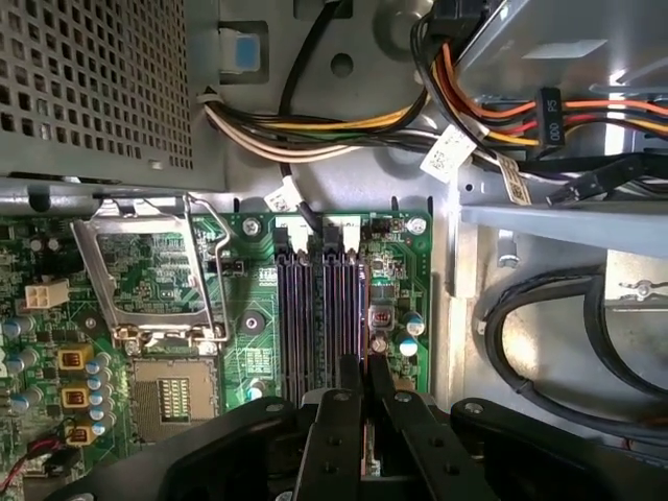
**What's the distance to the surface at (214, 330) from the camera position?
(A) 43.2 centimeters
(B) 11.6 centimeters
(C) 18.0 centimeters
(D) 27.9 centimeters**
(C)

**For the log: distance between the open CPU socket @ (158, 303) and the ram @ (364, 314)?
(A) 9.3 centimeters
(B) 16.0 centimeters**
(A)

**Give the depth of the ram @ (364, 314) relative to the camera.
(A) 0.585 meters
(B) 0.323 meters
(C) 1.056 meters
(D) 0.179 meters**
(D)

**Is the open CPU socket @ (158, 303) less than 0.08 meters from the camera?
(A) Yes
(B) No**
(B)

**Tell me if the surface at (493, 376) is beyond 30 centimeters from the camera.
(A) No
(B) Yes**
(A)

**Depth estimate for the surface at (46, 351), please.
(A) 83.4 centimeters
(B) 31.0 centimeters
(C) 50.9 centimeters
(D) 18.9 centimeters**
(D)

